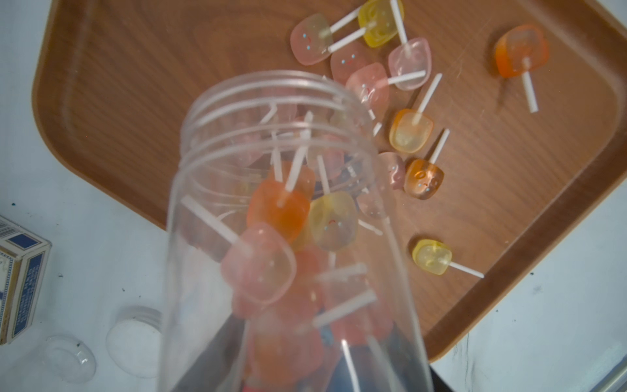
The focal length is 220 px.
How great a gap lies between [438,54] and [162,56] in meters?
0.16

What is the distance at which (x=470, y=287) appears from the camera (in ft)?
0.51

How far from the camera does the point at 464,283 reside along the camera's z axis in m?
0.16

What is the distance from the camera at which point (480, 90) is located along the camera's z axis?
0.408 ft

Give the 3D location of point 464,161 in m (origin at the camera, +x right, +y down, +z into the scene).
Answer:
(0.094, -0.017, 0.135)

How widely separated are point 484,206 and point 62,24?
0.27 meters

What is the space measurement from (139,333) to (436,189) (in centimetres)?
24.2

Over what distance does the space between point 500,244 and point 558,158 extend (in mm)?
58

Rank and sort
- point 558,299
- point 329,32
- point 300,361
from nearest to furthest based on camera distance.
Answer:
1. point 300,361
2. point 329,32
3. point 558,299

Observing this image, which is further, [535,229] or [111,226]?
[111,226]

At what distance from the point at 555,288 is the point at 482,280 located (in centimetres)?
5.5

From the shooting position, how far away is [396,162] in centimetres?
13.5

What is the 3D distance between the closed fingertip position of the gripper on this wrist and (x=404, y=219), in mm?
87

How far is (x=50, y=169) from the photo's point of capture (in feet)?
0.51

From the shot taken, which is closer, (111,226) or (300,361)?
(300,361)

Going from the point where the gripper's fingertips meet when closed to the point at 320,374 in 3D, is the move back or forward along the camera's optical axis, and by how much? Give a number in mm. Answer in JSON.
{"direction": "back", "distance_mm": 31}

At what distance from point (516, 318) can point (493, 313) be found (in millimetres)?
18

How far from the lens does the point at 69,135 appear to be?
5.62 inches

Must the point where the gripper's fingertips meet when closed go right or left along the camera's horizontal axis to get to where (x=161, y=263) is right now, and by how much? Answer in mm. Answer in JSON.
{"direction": "left", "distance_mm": 114}

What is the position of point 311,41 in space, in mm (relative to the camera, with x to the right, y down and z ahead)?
(0, -75, 118)

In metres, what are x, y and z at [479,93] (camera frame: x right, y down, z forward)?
(0.096, -0.052, 0.125)

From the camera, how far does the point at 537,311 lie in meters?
0.16

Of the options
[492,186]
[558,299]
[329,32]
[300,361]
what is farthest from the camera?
[558,299]

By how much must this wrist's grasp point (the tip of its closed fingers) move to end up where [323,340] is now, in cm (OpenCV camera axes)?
(0.9, 4.6, 5.6)

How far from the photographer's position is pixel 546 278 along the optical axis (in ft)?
0.51

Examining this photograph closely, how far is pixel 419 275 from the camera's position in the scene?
0.16 meters
